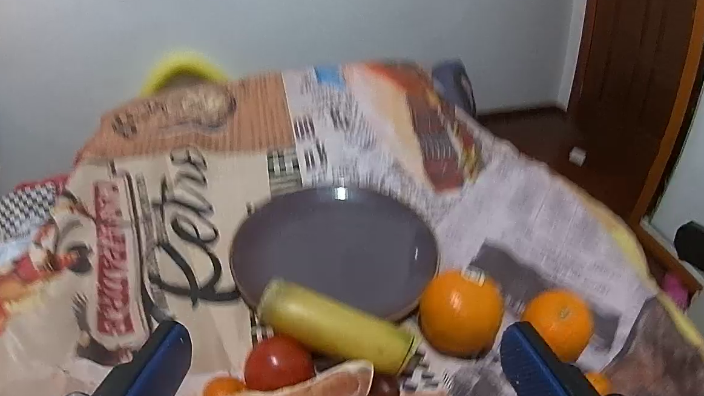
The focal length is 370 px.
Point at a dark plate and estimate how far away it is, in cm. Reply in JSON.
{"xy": [357, 246], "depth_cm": 36.9}
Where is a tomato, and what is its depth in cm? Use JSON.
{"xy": [276, 363], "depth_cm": 22.8}
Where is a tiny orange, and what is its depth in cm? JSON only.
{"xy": [559, 314], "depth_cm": 25.3}
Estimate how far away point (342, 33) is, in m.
1.36
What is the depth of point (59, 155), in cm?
114.5
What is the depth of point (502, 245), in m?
0.37
